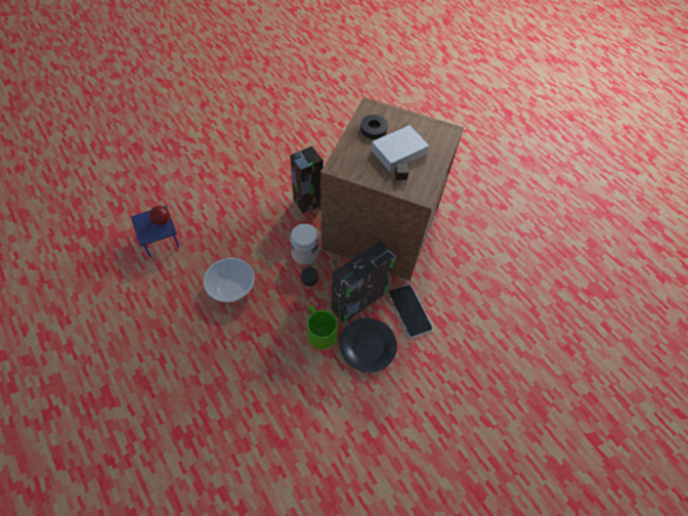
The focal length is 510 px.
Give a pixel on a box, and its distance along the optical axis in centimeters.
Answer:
(361, 281), 124.2 centimeters

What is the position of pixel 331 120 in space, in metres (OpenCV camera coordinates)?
(-0.046, -0.490, 1.799)

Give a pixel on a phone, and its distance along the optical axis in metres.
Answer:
[410, 311], 1.402 metres

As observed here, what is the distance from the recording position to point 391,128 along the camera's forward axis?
1.31m

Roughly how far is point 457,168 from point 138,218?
1019mm

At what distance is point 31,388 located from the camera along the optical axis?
1258 millimetres

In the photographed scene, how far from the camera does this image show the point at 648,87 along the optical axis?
195.7 centimetres

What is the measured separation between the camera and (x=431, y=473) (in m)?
1.19

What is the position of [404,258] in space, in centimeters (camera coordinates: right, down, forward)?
(16.6, 0.2, 138.2)

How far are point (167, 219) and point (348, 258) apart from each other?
527 mm

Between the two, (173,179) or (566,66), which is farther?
(566,66)

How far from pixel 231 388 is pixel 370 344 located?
375mm

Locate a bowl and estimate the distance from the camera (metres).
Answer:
(228,280), 1.437 metres

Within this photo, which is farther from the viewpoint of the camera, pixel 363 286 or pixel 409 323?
pixel 409 323

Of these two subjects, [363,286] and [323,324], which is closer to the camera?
[363,286]

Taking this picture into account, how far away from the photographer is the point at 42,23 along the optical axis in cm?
203.2

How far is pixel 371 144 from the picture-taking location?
1.27m

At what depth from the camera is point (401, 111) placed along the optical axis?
1.34 metres

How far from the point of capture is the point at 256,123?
177.7 centimetres

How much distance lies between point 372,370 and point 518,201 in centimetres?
75.8
